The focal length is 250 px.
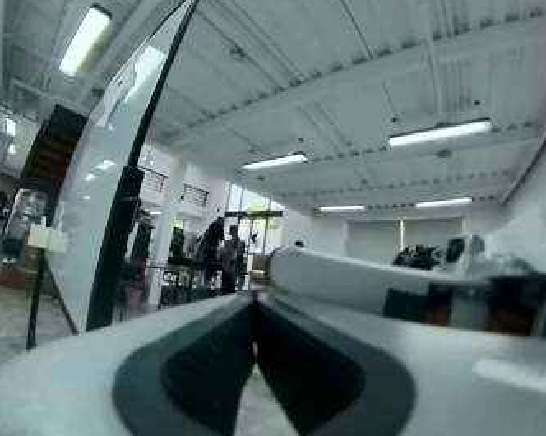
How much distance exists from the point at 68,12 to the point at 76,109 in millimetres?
1810

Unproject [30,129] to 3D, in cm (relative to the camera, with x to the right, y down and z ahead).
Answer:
(-429.1, -140.8, 298.7)

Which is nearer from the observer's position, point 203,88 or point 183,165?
point 203,88

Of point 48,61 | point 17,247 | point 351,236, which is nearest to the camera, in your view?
point 48,61

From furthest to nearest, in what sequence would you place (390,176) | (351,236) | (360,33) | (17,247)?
(351,236) → (390,176) → (17,247) → (360,33)

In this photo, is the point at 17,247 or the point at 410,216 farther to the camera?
the point at 410,216

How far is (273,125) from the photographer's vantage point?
10.480 ft

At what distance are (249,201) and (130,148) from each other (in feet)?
13.563

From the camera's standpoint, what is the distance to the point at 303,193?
16.963 ft

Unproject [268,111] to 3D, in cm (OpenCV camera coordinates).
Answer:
(-2.9, -118.4, 258.1)

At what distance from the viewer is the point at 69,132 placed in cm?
299.1

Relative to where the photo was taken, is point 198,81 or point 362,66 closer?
point 362,66

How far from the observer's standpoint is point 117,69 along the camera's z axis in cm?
215.0

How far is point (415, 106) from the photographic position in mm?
2431

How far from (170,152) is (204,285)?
7.708 feet

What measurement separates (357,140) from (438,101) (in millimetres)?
1448

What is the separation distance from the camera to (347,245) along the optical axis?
536.8cm

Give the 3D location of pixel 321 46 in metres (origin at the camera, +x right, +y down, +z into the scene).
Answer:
(0.454, -1.440, 1.803)

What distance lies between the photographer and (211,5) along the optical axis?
55.94 inches

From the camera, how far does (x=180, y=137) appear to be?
11.831 feet

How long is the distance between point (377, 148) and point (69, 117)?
478.5 centimetres

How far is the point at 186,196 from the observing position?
13.854ft

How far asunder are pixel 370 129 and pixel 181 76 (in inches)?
95.77
